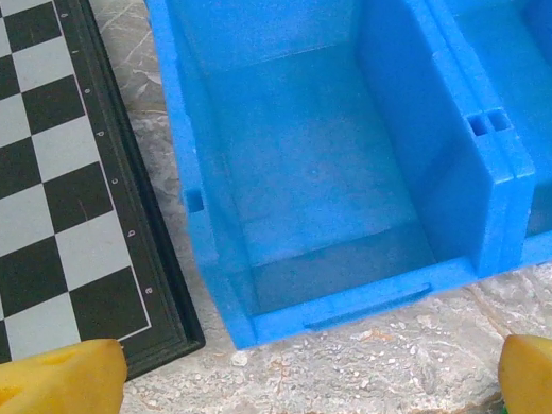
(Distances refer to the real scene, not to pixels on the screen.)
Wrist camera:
How far is the spot at pixel <537, 88> located from the spot at pixel <310, 40>? A rough figure will do. -> 190 millimetres.
Compare the depth of the tray near <436, 161> and the checkerboard near <33, 161>; which is closer to the camera? -> The tray.
I need to know: is the spot at pixel <184, 116> nearer the camera than the spot at pixel <305, 351> is? -> Yes.
Checking: how far is the spot at pixel <191, 400> from my camera right now? A rough figure will do. -> 272 millimetres.
Determine whether the spot at pixel <310, 40> is positioned farther from the camera than the spot at pixel <431, 173>. -> Yes.
